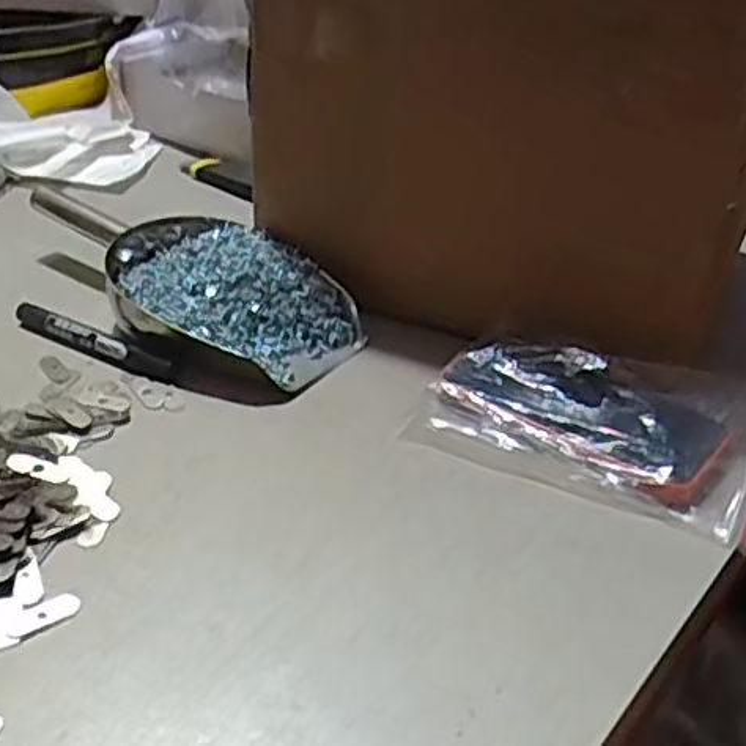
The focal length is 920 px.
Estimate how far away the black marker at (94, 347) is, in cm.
59.8
